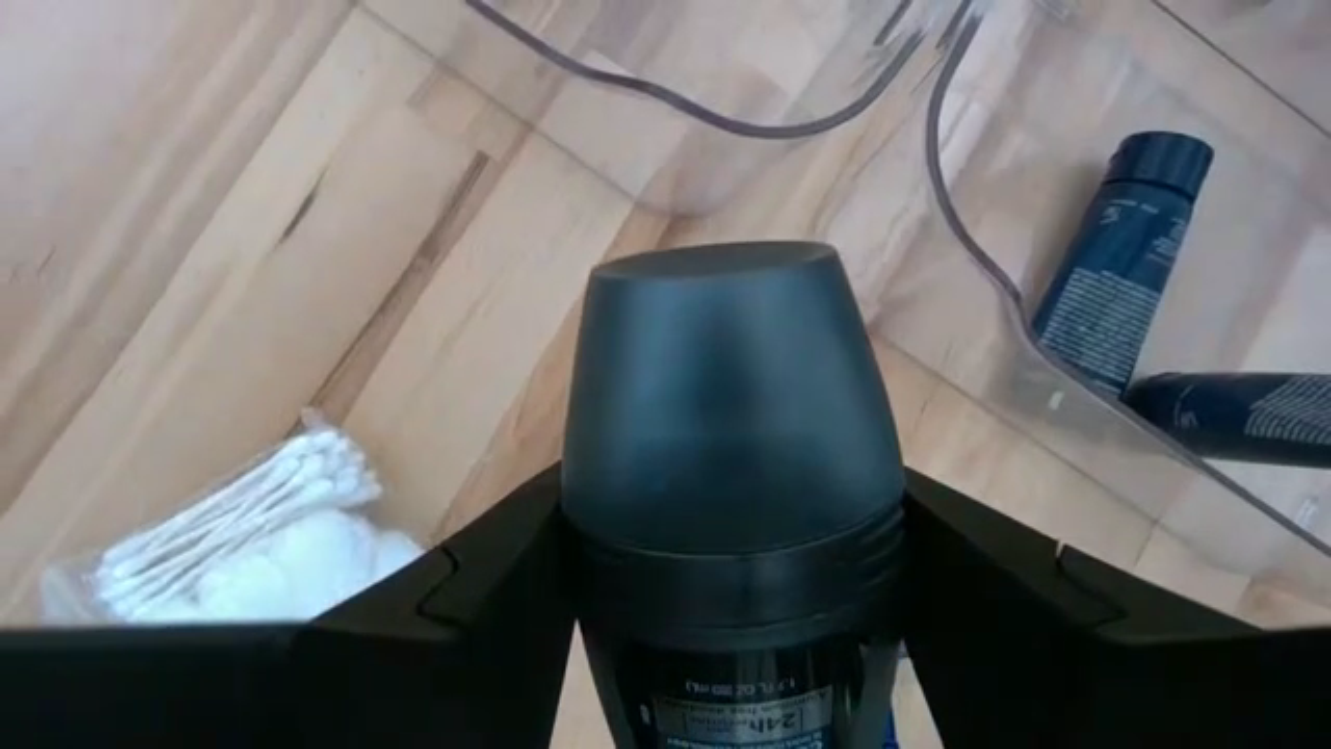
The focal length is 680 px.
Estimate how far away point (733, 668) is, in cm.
7.9
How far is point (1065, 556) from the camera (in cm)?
7.3
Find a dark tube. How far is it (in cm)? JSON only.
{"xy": [733, 450], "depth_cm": 7.6}
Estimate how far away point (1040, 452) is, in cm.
24.9
